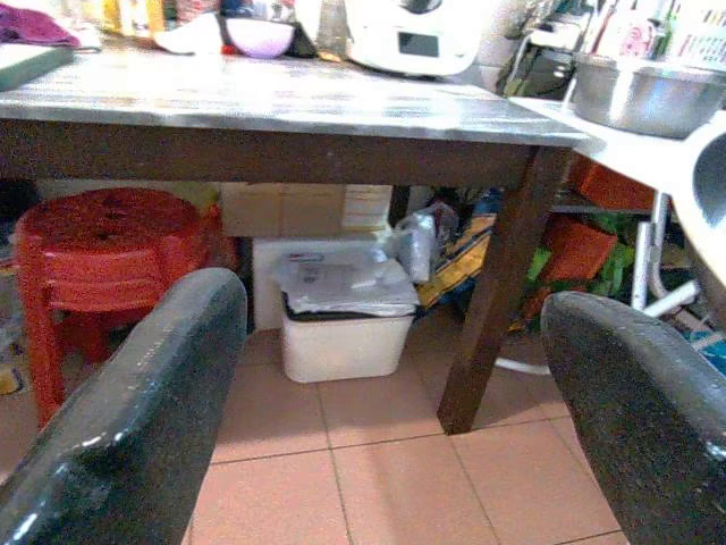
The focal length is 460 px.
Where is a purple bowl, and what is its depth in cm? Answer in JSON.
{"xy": [258, 39], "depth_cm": 94.6}
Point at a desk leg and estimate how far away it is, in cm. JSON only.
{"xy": [525, 207], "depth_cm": 76.4}
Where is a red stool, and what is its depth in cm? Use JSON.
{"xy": [99, 254], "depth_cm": 74.7}
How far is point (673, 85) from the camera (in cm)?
73.5
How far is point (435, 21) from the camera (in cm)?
97.3
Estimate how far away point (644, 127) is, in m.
0.78
